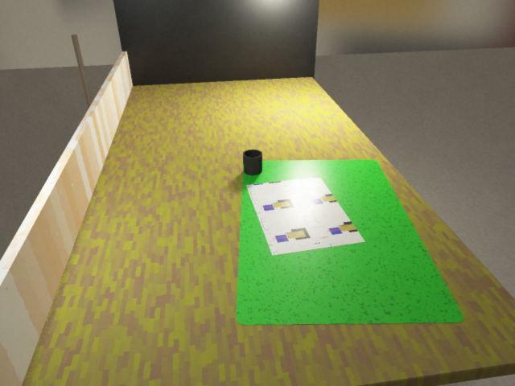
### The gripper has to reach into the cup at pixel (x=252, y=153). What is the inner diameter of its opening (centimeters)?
4.8 centimeters

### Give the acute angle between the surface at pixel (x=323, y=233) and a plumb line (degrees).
90 deg

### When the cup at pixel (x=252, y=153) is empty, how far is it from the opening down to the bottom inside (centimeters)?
5.3 centimeters

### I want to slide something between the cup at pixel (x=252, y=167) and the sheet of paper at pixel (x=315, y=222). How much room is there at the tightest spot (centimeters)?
4.8 centimeters

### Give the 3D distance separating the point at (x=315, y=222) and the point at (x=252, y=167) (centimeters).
27.2 centimeters

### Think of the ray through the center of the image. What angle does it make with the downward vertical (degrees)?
58 deg

